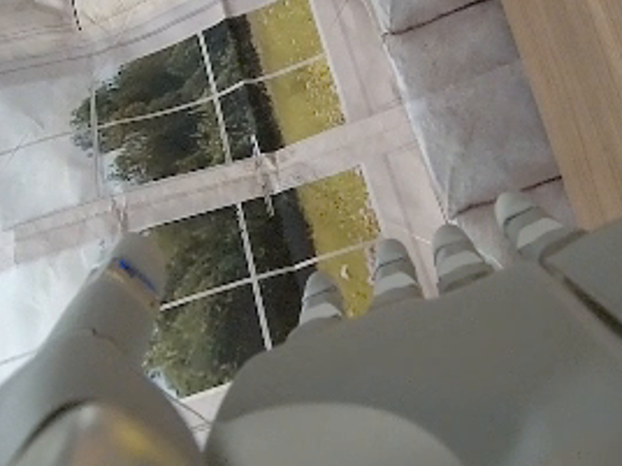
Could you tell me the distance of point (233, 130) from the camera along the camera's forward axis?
0.52m

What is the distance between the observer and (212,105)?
53.0 cm

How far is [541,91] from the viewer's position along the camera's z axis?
0.45m

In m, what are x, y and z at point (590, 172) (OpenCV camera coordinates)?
(0.219, -0.045, 0.399)

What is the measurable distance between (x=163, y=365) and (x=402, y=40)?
0.36 m

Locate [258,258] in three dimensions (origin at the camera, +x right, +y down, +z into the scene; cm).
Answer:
(-4.7, 1.9, 47.8)

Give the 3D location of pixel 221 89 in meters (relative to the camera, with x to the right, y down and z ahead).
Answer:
(-0.093, -0.140, 0.531)

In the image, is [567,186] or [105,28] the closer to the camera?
[567,186]

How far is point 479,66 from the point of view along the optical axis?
19.15 inches

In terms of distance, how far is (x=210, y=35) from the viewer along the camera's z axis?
21.41 inches

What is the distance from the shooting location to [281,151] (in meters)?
0.51

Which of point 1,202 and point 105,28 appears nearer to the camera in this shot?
point 1,202

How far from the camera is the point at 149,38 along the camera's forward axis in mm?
561

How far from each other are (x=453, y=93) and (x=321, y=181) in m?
0.15

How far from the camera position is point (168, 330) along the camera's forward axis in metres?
0.46

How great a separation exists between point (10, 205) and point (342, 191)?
32.2cm

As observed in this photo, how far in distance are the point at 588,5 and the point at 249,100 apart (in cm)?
31.7

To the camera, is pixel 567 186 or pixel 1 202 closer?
pixel 567 186

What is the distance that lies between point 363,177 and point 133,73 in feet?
0.90

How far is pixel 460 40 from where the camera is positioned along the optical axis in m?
0.49

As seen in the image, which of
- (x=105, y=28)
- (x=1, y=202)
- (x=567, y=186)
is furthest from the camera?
(x=105, y=28)

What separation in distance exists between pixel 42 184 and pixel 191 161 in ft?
0.48

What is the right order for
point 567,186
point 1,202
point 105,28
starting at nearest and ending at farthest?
point 567,186 → point 1,202 → point 105,28
